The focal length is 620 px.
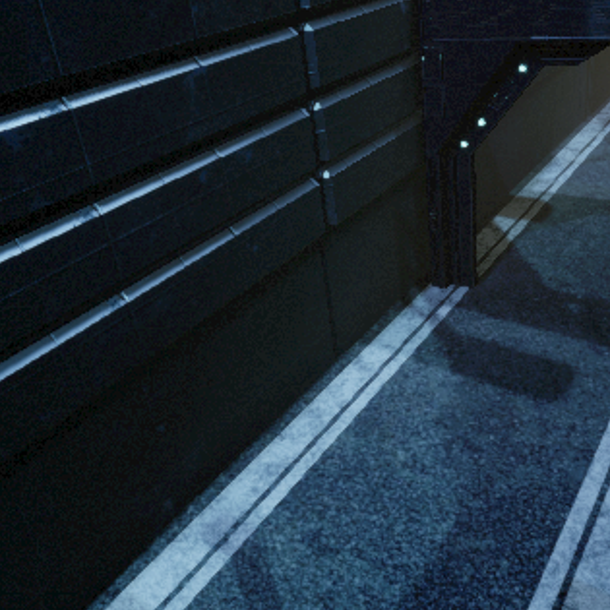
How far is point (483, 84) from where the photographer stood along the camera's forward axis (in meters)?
8.59

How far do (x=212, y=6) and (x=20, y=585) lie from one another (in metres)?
5.73

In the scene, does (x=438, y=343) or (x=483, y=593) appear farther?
(x=438, y=343)

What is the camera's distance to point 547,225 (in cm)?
1244

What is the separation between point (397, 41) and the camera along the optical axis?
8.45 metres

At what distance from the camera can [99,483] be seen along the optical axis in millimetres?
6523

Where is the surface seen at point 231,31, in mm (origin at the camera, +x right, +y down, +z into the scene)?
(-756, -2826, 6063)

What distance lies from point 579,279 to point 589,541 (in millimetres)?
5206

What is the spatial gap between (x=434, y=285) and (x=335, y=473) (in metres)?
4.44

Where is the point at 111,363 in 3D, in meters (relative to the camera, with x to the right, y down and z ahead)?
(-1.82, 0.51, 5.96)

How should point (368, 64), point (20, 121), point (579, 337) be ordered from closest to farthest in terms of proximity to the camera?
point (20, 121)
point (368, 64)
point (579, 337)

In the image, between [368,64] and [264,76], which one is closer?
[264,76]

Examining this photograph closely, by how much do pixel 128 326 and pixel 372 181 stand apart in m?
4.35

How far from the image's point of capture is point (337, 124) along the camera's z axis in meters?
7.82

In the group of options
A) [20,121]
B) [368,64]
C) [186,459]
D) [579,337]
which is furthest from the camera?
[579,337]

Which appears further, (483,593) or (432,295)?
(432,295)

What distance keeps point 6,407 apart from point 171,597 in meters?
2.87

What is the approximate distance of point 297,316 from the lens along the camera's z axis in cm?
851

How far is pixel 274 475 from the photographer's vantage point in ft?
26.2

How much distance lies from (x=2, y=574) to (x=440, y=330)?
6.66 m

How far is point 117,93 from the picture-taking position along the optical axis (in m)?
5.21

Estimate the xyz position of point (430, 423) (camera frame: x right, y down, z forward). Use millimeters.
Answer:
(1645, 1478, 8349)

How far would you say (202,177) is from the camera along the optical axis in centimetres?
623
